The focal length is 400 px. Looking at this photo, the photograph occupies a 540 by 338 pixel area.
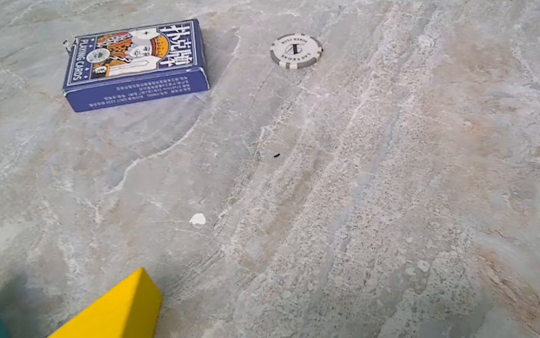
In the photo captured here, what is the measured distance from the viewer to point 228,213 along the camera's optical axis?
0.763 ft

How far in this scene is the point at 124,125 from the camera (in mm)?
289

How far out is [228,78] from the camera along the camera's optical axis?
0.317 metres

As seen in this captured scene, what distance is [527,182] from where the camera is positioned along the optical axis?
0.230 metres

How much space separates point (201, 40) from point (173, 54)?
0.165 ft

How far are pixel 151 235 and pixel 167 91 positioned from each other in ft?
0.372

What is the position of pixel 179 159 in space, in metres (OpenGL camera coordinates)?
(-0.055, 0.005, -0.263)

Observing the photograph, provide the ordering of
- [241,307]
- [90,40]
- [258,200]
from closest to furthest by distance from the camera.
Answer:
[241,307], [258,200], [90,40]

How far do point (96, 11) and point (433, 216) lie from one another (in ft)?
1.140

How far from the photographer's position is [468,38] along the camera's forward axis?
13.12 inches

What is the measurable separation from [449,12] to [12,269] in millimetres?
378

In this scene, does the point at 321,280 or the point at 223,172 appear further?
the point at 223,172

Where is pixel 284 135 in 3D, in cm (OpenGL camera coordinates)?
(1.2, 2.1, -27.1)

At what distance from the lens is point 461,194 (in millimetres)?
227

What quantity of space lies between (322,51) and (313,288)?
7.96 inches

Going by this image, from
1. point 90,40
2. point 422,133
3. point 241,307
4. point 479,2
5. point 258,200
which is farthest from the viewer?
point 479,2

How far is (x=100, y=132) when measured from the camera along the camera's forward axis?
28.6cm

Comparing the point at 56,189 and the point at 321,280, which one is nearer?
the point at 321,280

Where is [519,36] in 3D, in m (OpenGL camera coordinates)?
(0.218, 0.107, -0.329)

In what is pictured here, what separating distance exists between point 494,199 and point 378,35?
7.01 inches

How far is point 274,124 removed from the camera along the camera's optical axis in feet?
0.914

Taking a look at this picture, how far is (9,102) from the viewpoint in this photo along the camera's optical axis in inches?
12.37

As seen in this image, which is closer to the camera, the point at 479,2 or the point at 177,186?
the point at 177,186
